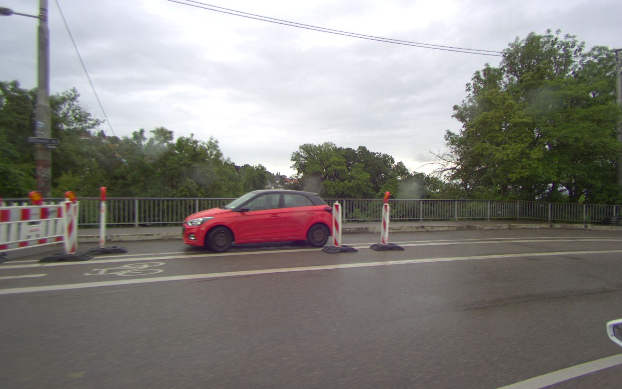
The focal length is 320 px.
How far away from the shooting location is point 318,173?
64.4m

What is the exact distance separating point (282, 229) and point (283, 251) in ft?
1.68

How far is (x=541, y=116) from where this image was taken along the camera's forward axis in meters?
15.4

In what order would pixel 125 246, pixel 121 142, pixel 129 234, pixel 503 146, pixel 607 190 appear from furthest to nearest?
1. pixel 121 142
2. pixel 607 190
3. pixel 503 146
4. pixel 129 234
5. pixel 125 246

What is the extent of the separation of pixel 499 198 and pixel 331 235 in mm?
12320

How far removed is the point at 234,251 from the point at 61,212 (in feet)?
11.5

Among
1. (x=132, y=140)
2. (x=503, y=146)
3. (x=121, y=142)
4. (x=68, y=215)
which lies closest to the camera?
(x=68, y=215)

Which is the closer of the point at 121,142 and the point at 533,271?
the point at 533,271

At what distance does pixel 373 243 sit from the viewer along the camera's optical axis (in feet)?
27.9

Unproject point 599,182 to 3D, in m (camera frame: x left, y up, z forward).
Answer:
(-15.94, 0.75, 17.76)

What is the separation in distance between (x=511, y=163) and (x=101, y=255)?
1715 cm

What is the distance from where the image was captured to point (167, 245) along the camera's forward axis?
8200 mm

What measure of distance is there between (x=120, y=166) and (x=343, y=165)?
3276 centimetres

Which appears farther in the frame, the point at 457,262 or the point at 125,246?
the point at 125,246

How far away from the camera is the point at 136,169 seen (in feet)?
95.8

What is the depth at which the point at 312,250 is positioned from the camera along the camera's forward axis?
814 cm

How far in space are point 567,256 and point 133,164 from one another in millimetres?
34878

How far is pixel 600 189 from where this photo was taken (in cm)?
1733

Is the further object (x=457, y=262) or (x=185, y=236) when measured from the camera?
(x=185, y=236)

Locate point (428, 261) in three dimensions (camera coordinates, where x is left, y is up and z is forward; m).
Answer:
(-2.53, -1.35, 7.01)

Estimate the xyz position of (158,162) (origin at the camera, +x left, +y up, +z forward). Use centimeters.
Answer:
(1490, 317, 3072)

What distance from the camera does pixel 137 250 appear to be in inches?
294

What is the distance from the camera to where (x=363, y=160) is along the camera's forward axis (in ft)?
203
